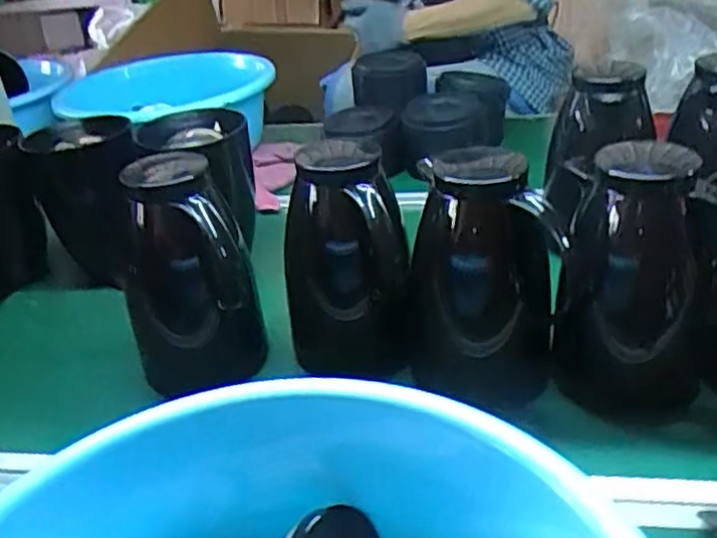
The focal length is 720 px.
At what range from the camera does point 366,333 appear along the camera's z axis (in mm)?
712

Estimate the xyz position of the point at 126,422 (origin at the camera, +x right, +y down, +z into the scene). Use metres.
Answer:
(-0.142, 0.094, 0.438)

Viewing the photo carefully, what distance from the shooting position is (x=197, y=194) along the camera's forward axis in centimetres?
55.0

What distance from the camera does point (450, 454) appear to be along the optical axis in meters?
0.45

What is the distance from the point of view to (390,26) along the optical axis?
0.83 m

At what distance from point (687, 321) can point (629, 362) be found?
0.07 metres

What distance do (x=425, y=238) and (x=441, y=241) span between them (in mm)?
16

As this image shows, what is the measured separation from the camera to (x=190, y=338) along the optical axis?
657 millimetres

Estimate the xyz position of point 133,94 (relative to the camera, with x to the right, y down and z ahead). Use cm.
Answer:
(-26.3, -20.4, 83.2)

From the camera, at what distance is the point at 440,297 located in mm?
674

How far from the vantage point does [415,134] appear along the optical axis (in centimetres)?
87.8

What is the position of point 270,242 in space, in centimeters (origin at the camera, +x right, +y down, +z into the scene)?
(-10.7, -3.2, 87.3)

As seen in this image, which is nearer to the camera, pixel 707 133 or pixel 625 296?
pixel 625 296

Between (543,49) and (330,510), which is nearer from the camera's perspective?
(330,510)

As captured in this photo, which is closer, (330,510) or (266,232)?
(330,510)

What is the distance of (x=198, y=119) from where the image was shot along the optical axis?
0.68 metres

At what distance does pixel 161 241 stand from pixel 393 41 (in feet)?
1.28

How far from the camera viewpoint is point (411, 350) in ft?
2.33

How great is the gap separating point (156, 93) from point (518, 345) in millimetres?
493

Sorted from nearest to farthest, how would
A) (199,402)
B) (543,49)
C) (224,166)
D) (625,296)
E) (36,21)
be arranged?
(199,402)
(625,296)
(224,166)
(36,21)
(543,49)

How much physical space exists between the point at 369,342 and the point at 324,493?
0.26 metres

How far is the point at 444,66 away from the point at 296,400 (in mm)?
626

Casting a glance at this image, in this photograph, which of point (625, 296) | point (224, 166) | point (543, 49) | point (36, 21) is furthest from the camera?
point (543, 49)
